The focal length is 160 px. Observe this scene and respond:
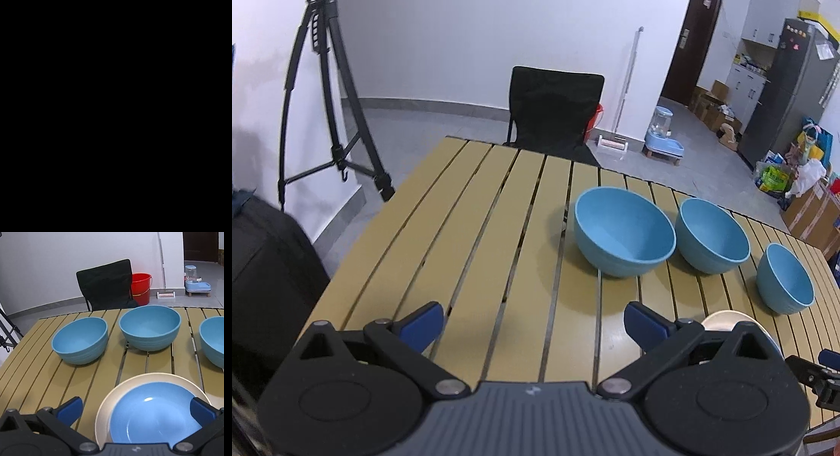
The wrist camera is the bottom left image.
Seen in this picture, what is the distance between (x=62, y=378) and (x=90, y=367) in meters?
0.08

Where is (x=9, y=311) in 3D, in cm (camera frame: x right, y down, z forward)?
(-188.9, -61.7, 255.2)

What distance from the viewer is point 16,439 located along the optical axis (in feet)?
0.17

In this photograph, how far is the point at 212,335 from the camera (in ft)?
1.12

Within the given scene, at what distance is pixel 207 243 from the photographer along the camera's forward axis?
2862mm

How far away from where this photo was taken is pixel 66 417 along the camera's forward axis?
0.11 m

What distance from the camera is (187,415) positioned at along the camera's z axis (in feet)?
0.73

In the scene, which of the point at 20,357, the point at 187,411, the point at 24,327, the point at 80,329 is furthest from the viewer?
the point at 24,327

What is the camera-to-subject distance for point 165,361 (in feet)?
1.19

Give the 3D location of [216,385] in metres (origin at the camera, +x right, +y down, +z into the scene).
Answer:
(0.209, 0.081, 0.274)

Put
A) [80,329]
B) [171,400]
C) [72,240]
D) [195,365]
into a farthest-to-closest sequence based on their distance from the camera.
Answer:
[72,240] > [80,329] > [195,365] > [171,400]

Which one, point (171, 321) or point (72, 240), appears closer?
point (171, 321)

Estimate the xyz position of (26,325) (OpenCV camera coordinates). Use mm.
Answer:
(-1249, -289, 2168)

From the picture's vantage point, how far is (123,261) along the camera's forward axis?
3.204ft

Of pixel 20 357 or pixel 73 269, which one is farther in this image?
pixel 73 269

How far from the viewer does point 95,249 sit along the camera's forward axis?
163.2 cm

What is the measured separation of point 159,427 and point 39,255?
2.29 metres

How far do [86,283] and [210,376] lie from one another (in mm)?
930

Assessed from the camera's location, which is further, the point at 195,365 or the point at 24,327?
the point at 24,327

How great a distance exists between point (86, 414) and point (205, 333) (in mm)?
316

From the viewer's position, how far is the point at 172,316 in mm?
397

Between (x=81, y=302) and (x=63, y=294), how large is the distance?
272 mm

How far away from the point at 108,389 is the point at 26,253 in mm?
2308
